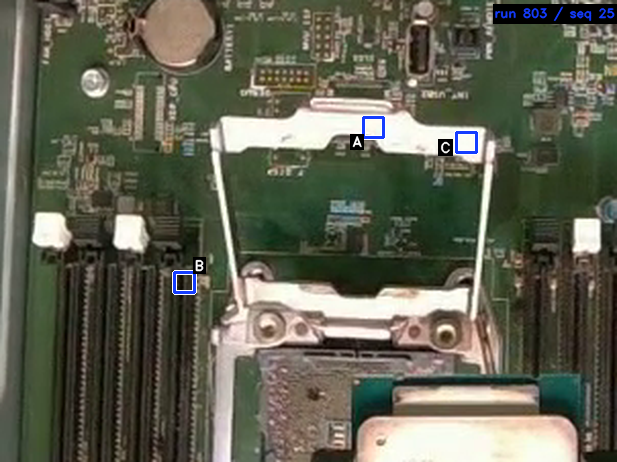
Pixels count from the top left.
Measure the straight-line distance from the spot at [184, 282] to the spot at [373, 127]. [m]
0.065

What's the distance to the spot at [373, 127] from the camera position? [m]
0.216

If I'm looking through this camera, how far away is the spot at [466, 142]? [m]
0.212

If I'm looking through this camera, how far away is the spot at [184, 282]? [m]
0.224

